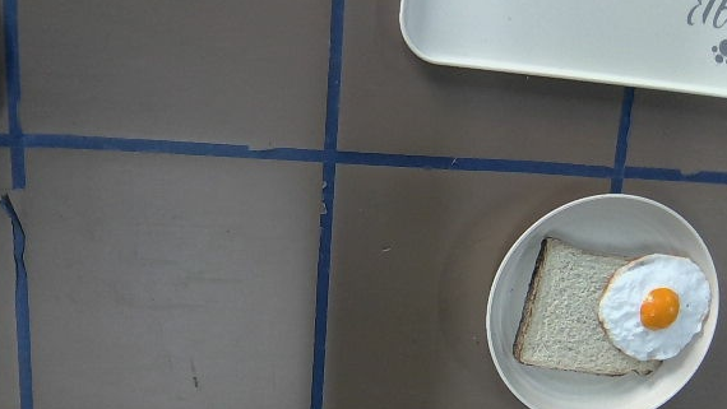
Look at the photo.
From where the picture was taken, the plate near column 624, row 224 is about 49.1 centimetres away.
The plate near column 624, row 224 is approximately 19.7 centimetres in width.
